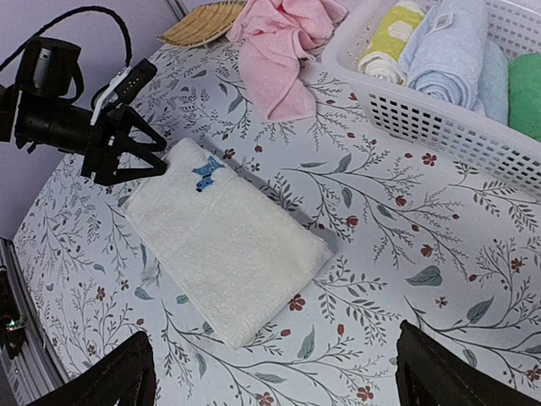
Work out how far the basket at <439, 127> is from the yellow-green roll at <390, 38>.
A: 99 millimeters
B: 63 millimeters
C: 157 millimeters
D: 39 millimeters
A
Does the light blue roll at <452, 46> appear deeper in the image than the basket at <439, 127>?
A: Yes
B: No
B
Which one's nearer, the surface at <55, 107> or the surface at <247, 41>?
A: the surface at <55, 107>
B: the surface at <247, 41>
A
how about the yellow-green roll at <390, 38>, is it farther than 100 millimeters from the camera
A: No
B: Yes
B
